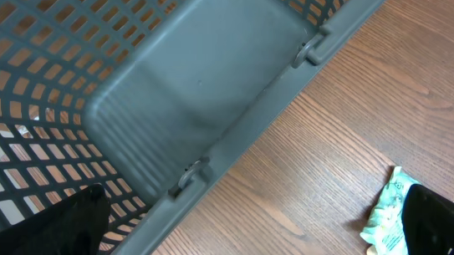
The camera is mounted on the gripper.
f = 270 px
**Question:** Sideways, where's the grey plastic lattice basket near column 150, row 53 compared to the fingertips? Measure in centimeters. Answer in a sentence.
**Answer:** With respect to the gripper tips, the lateral displacement of the grey plastic lattice basket is 15.4 cm left.

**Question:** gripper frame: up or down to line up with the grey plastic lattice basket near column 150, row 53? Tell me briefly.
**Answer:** Move the gripper down.

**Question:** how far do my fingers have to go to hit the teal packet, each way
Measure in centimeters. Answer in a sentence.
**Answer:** The arm brings its fingertips to the teal packet by translating the gripper 17.7 cm right, 22.7 cm down and 16.6 cm forward.

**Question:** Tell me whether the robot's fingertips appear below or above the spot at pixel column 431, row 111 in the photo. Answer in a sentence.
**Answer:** In the photo, the robot's fingertips are below the spot at pixel column 431, row 111.

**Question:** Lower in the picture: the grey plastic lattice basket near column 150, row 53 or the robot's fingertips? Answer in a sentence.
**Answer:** In the picture, the robot's fingertips appear lower than the grey plastic lattice basket near column 150, row 53.

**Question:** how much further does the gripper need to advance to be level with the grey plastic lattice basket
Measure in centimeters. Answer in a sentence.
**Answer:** Projected onto the approach axis, the distance from the fingertips to the grey plastic lattice basket comes to 37.0 cm.

